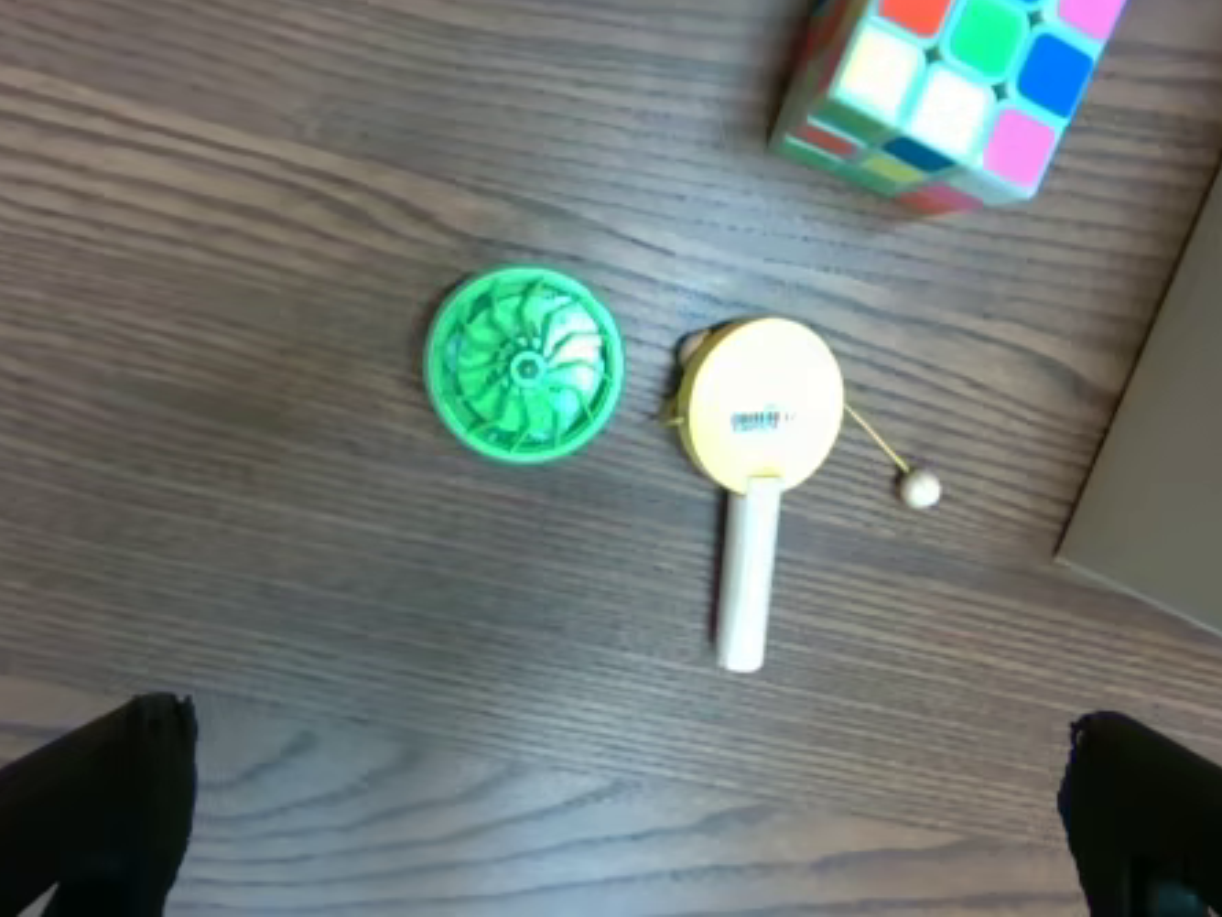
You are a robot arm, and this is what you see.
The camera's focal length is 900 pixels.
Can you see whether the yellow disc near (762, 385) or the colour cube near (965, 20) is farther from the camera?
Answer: yellow disc
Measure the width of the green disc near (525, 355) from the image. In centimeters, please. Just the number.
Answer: 5
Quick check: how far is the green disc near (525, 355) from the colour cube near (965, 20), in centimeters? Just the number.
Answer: 13
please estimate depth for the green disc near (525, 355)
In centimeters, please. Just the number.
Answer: 23
